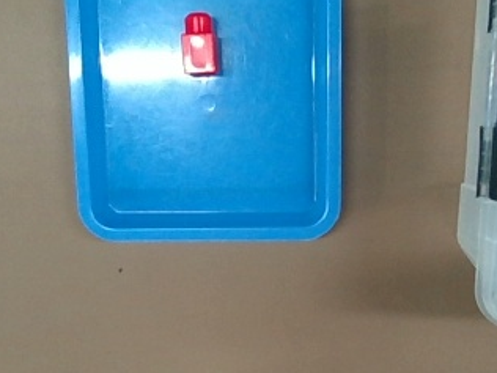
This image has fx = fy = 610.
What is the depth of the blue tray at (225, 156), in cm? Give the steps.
Real size ~ 26.2 cm
Opposite edges: (69, 63), (340, 63)
Size in the image = 340 - 69 = 271 px
Depth = focal length * real size / size in the image = 610 * 26.2 / 271 = 59.0 cm
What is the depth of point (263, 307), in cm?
65.4
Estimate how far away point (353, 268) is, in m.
0.643
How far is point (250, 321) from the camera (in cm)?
65.8
